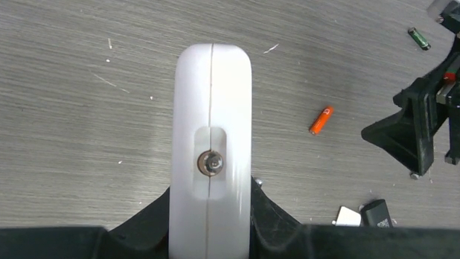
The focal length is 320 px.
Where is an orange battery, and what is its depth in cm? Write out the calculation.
Pixel: (318, 123)
Edges: (311, 133), (332, 106)
Size in pixels = √((332 − 311)² + (133 − 106)²) = 34 px
Actual size ≈ 4.5 cm
Depth = focal length × actual size / size in pixels = 320 × 4.5 / 34 = 42.4 cm
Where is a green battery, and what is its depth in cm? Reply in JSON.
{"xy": [413, 32], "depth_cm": 48.0}
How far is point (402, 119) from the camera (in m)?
0.287
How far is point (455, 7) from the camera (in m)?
0.217
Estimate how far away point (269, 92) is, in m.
0.386
